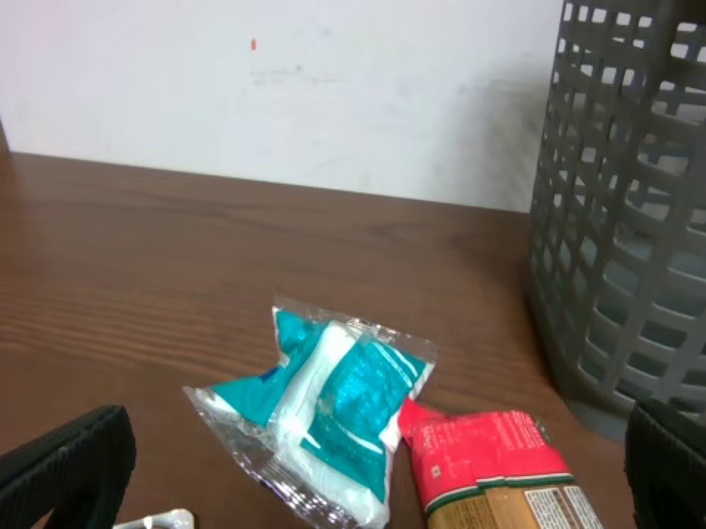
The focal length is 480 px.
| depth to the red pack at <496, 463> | 24.3 cm |
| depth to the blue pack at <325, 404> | 25.0 cm |
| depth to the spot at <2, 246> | 45.2 cm |
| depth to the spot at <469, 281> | 45.6 cm |
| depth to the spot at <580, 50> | 30.2 cm |
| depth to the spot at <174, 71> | 57.3 cm |
